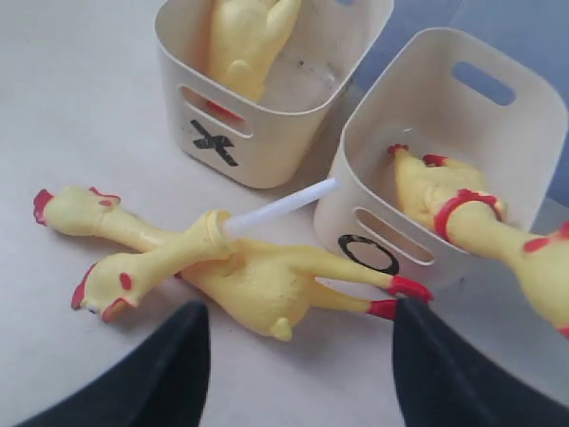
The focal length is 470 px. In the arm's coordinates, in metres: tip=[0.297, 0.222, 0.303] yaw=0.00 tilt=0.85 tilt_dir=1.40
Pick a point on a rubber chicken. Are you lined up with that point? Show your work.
Rubber chicken: at (560, 268)
Going straight down, the gripper lands at: (220, 415)
Gap right in the picture ~ 0.164 m
Gap up in the picture ~ 0.062 m
Picture right, in the arm's axes = (cos(yaw), sin(yaw)) = (cos(0.00), sin(0.00)) = (1.000, 0.000)
Picture up, in the arm's axes = (-sin(yaw), cos(yaw)) = (0.000, 1.000)
Move = gap right * picture right + gap up * picture up = 0.164 * (1.000, 0.000) + 0.062 * (0.000, 1.000) = (0.164, 0.062) m
New position = tip + move = (0.297, 0.222) + (0.164, 0.062) = (0.461, 0.284) m
Length of the move = sqrt(0.164**2 + 0.062**2) = 0.175 m
Lined up (within 0.02 m)? 0.175 >= 0.02, so no
